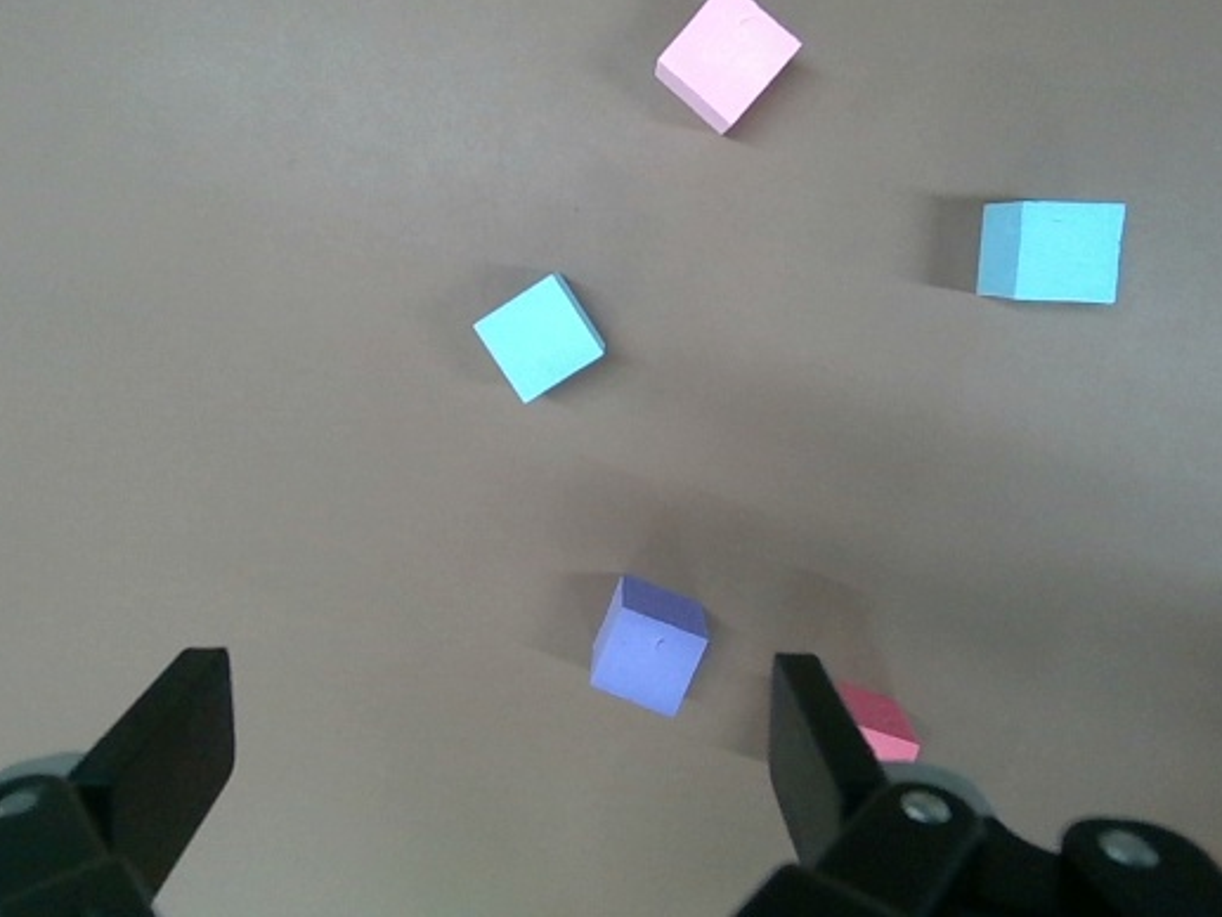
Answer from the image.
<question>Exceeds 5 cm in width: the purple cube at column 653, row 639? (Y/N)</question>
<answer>Y.</answer>
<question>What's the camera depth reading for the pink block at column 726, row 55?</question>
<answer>55 cm.</answer>
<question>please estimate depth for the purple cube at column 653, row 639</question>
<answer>60 cm.</answer>
